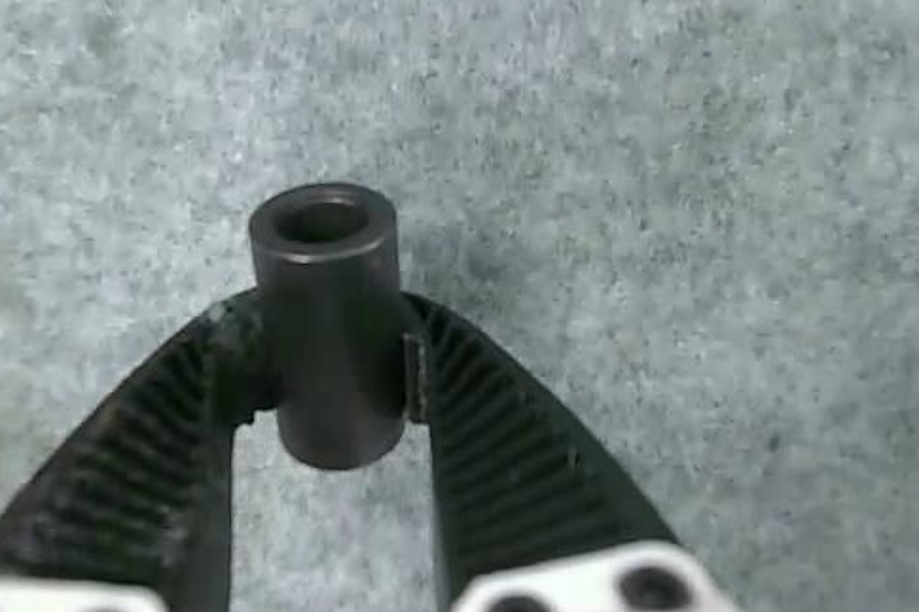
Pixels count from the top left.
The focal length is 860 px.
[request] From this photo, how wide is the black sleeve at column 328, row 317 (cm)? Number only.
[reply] 1.9
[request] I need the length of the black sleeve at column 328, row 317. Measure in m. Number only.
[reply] 0.041
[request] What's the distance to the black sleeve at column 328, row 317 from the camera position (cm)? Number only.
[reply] 11.0
